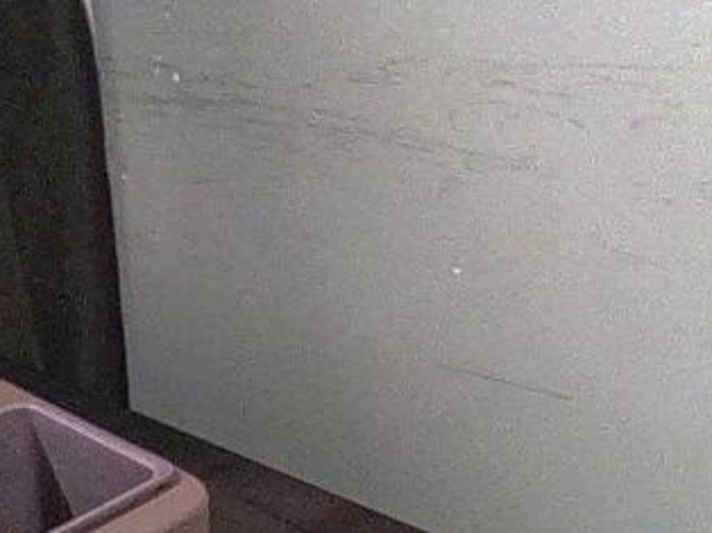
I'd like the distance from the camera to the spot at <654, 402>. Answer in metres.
0.716 m
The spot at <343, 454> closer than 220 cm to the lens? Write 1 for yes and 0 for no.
1
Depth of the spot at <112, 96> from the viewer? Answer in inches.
37.7 in
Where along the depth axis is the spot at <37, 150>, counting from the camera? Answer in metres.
0.937 m
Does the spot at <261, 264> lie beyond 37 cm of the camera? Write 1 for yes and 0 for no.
1
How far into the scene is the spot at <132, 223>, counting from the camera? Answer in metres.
0.993 m
